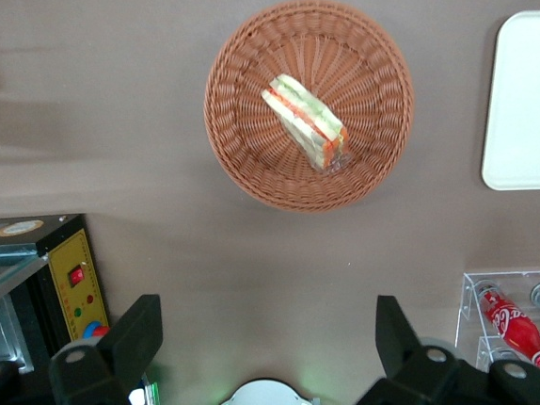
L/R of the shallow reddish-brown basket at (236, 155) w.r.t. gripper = left
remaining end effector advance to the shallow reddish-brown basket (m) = 0.397
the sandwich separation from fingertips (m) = 0.332
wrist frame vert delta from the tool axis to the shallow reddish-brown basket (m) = up by 0.029
